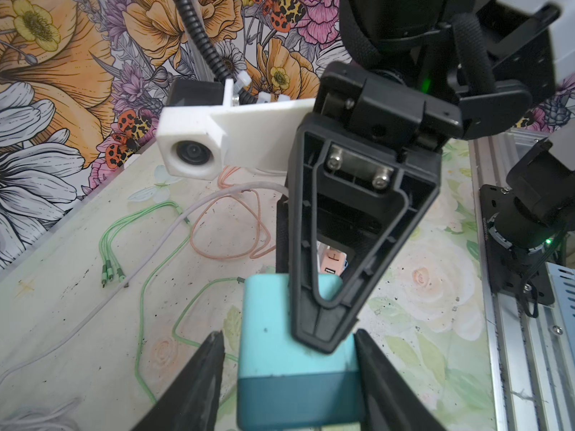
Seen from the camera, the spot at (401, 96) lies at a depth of 101 mm.
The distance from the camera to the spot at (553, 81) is 156 mm.
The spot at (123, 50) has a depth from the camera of 518 mm.
